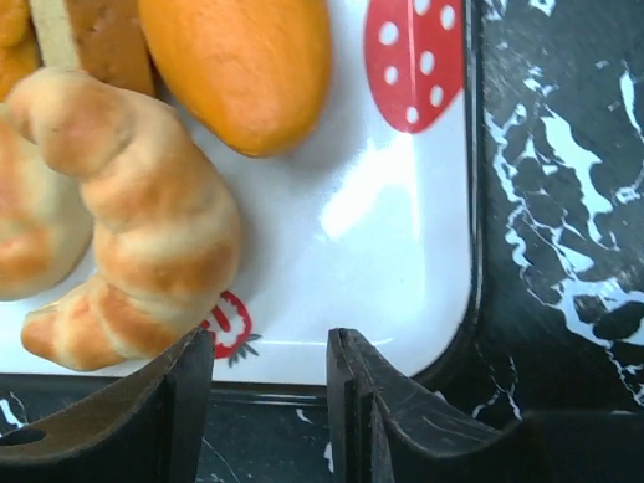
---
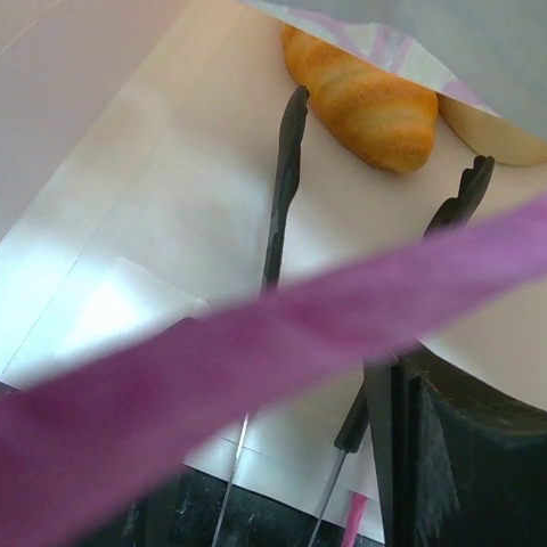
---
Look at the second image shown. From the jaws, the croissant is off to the right as seen in the photo.
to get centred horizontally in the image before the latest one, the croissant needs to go right.
